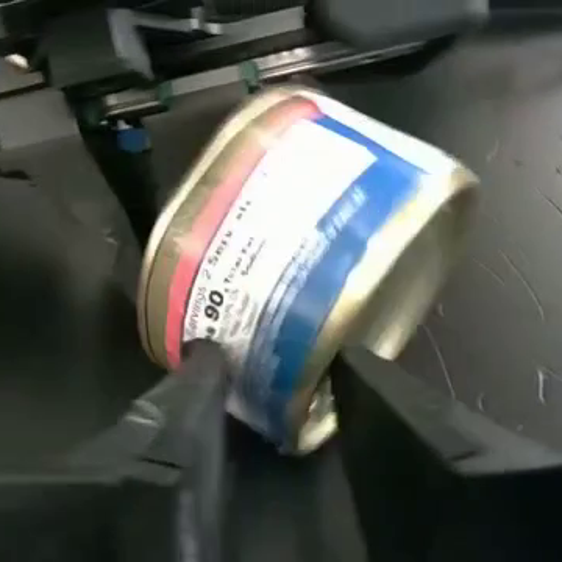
Question: What's the distance from my viewpoint to the blue-and-red label at [288, 234]?
Answer: about 10.4 centimeters

Question: Check whether the end effector's approach axis comes within 1 centimeter of the blue-and-red label at [288, 234]. Write 1 for yes and 0 for no.
Answer: 0

